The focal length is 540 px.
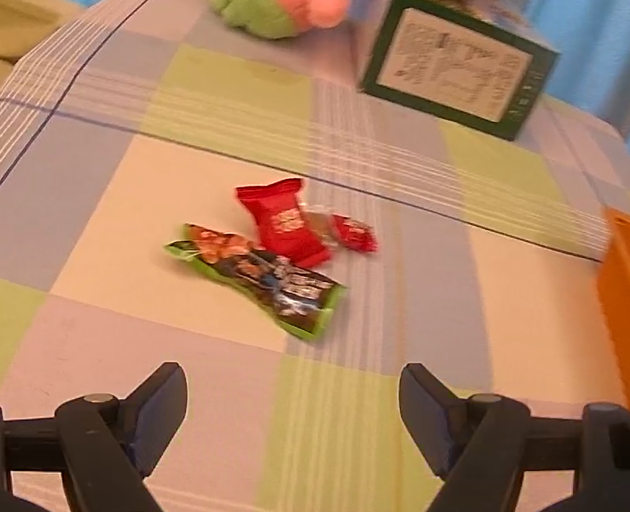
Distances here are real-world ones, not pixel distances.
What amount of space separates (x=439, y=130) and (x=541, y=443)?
0.517m

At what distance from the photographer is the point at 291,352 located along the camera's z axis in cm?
32.3

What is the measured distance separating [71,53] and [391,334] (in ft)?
1.307

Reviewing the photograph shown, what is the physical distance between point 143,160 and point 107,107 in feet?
0.253

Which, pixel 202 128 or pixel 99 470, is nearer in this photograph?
pixel 99 470

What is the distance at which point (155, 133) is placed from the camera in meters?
0.421

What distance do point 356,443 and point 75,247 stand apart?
0.694ft

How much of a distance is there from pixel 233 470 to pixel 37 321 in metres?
0.139

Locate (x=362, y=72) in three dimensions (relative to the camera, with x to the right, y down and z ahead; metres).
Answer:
(0.052, -0.200, 0.565)

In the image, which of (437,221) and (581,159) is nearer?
(437,221)

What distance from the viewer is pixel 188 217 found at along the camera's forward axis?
14.61 inches

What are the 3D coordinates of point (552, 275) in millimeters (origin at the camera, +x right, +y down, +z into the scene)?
(216, 18, 458)

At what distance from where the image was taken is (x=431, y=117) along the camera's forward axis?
22.99 inches

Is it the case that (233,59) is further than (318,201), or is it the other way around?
(233,59)

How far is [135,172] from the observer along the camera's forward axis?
0.386 meters

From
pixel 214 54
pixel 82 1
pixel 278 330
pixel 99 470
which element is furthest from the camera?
pixel 82 1

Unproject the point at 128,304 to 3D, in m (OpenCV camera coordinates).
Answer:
(-0.111, 0.029, 0.308)

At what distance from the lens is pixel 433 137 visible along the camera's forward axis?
552 millimetres

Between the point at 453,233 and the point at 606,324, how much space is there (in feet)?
0.550

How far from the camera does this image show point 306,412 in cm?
29.7

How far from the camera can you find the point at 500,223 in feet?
1.590

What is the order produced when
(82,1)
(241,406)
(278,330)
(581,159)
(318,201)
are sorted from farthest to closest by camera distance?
(82,1)
(581,159)
(318,201)
(278,330)
(241,406)

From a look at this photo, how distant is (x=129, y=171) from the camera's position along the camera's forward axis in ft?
1.258
